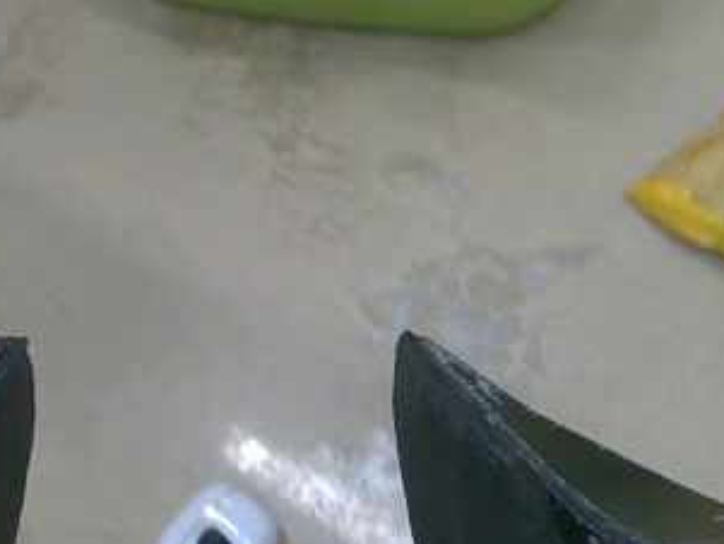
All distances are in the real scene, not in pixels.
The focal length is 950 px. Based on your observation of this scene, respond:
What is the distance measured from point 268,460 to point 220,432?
30 mm

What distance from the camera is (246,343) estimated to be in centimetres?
48.7

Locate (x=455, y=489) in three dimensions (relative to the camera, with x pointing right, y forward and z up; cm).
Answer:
(1.0, 11.2, -2.5)

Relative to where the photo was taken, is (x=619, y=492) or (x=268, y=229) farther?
(x=268, y=229)

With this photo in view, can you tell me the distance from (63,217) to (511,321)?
0.28 metres

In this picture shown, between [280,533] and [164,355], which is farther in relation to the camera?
[164,355]

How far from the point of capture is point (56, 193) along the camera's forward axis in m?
0.58

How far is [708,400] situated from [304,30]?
0.33 meters

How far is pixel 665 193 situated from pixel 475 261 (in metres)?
0.09

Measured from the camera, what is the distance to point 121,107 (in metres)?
0.61

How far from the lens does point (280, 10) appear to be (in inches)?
23.25

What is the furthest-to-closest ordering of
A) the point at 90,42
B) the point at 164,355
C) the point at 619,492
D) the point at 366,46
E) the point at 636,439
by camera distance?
the point at 90,42 → the point at 366,46 → the point at 164,355 → the point at 636,439 → the point at 619,492

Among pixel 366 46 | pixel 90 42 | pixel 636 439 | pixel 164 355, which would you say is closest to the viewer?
pixel 636 439

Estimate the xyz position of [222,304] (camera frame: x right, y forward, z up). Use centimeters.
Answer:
(-7.5, 50.3, -1.7)

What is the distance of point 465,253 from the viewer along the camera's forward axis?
485 millimetres

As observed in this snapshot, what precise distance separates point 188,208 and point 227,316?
82 millimetres

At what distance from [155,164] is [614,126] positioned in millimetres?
263

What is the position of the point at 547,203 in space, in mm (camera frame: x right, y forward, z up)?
(90, 489, 35)

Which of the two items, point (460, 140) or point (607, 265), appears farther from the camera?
point (460, 140)

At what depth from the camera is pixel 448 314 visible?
47.0cm

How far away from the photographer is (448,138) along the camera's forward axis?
0.53 metres

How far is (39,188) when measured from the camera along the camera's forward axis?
0.58 m

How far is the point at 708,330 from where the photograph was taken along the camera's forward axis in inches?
17.19
